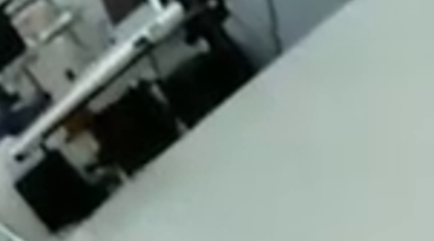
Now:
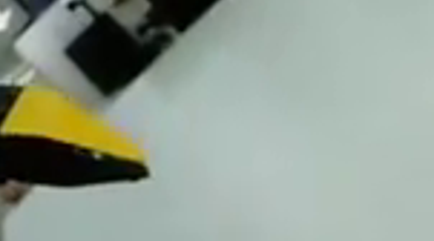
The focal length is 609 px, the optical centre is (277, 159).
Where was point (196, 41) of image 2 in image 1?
[131, 199]
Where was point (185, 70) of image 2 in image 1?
[118, 225]
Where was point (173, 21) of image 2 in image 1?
[122, 163]
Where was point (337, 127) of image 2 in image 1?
out of view
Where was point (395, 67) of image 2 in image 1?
[285, 240]
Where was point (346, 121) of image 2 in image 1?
out of view
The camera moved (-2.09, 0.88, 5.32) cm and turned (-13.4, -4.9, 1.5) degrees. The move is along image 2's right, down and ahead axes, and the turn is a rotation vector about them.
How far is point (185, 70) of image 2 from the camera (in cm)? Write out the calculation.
In image 1: (118, 225)
Lens distortion: too large to triangulate
Estimated depth: about 47.6 cm
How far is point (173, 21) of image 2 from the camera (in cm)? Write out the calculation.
In image 1: (122, 163)
Lens distortion: too large to triangulate
Estimated depth: about 313.0 cm
